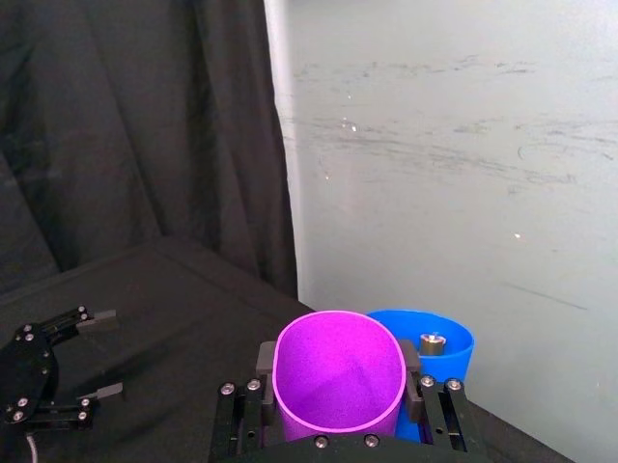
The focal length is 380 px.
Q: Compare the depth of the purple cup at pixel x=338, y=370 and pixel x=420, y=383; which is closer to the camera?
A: The closer one is pixel x=420, y=383.
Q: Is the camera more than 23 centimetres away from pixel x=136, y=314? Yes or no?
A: yes
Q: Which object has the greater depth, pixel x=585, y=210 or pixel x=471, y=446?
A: Pixel x=585, y=210 sits farther back.
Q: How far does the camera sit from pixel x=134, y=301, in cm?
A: Pixel x=134, y=301 sits about 59.1 centimetres away.
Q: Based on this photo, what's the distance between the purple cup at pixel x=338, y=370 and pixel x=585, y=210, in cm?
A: That's roughly 49.1 centimetres.
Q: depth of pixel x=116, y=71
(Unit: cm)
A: I'd estimate 65.7 centimetres.
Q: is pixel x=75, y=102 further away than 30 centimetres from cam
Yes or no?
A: yes
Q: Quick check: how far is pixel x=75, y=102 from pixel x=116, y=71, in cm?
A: Straight line: 8.7 centimetres.
